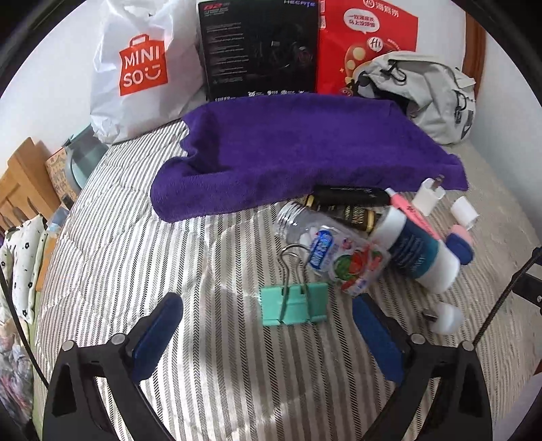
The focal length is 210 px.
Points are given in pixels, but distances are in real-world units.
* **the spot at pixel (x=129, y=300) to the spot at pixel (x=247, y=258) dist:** 10.5 cm
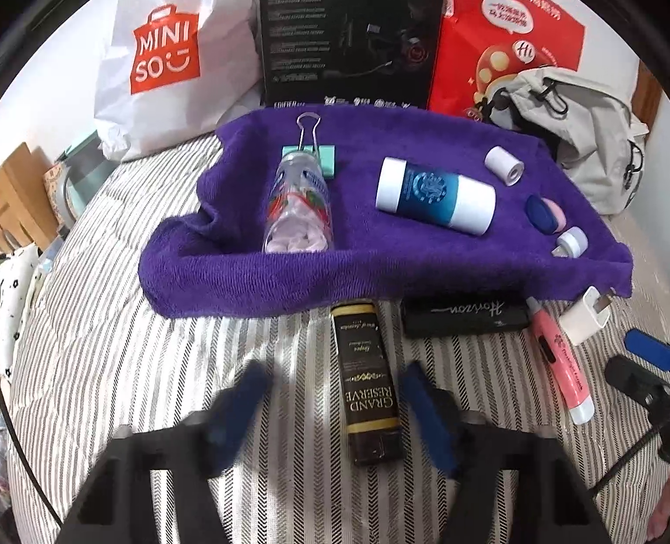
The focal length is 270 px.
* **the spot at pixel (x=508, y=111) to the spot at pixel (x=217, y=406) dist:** 41.8 cm
